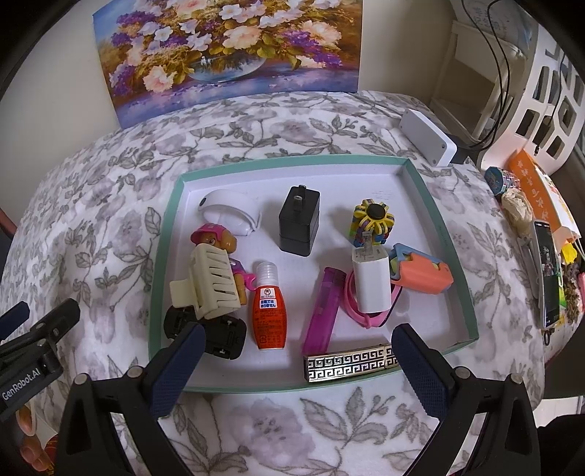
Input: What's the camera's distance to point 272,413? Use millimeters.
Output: 157 mm.
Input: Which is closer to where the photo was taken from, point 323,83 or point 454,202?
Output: Point 454,202.
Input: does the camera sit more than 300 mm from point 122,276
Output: Nope.
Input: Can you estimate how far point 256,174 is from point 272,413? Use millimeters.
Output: 254 mm.
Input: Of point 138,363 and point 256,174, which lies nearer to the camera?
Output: Point 138,363.
